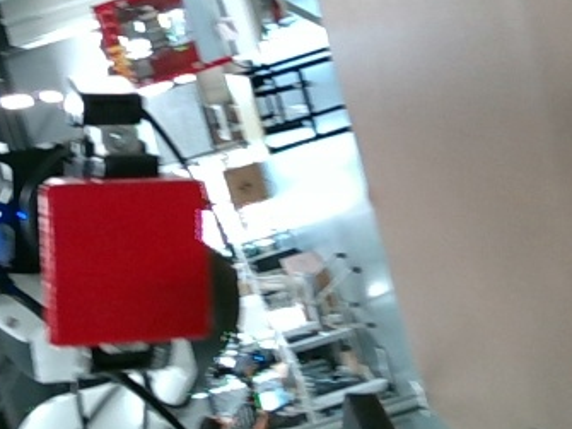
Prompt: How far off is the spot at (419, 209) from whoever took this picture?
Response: Maybe 1.211 meters.

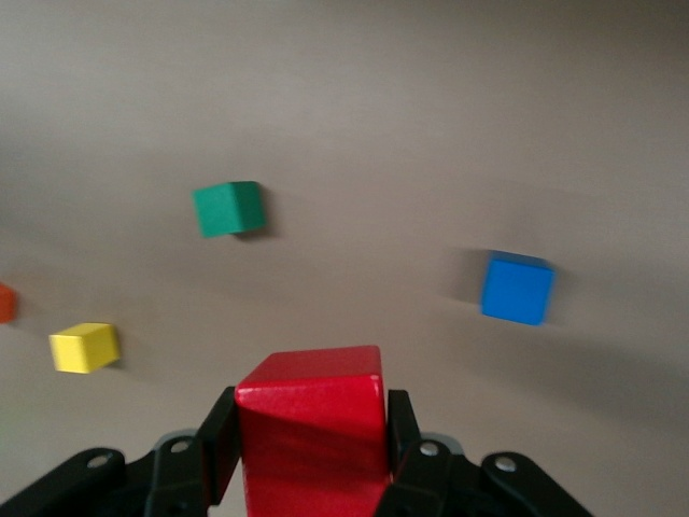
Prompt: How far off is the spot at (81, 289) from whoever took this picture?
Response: Maybe 0.560 meters.

